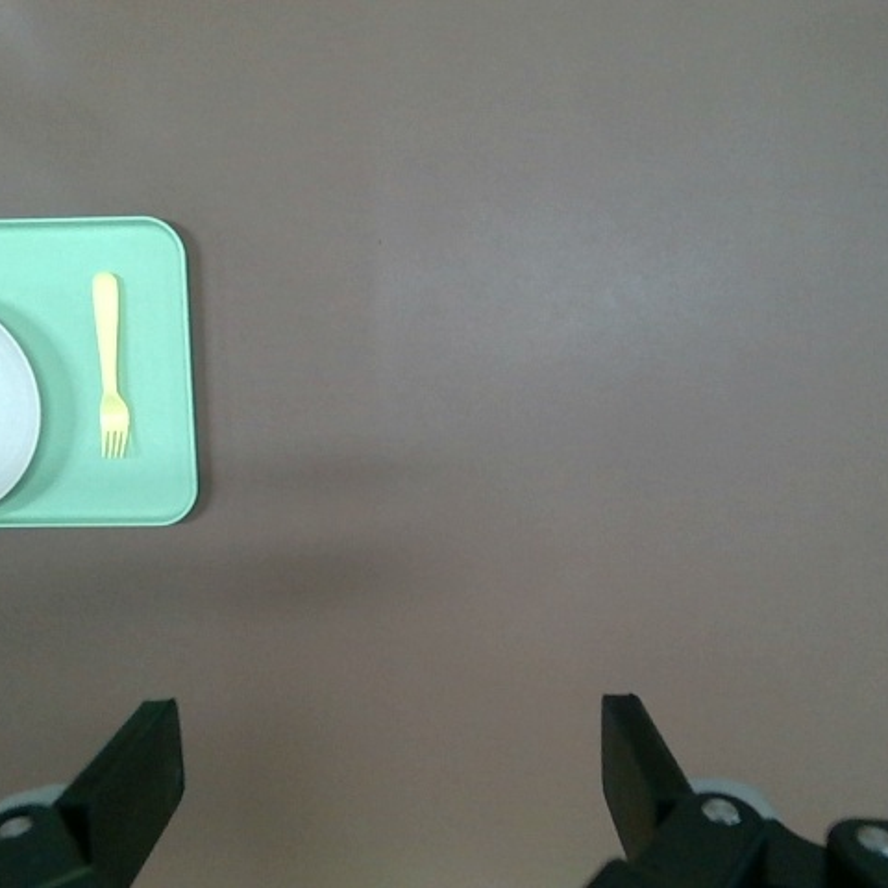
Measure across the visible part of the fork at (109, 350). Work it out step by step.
Real size: about 16.0 cm
Edge pixels: (105, 272), (116, 457)
Apparent size = sqrt((116 - 105)^2 + (457 - 272)^2) = 185 px
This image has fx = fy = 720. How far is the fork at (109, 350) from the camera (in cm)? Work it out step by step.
Distance from the camera = focal length * real size / apparent size = 720 * 16.0 / 185 = 62.3 cm
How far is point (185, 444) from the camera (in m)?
0.627
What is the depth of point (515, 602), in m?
0.639
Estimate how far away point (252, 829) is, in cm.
66.8
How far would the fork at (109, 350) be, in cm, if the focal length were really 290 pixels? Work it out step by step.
Distance from the camera = focal length * real size / apparent size = 290 * 16.0 / 185 = 25.1 cm
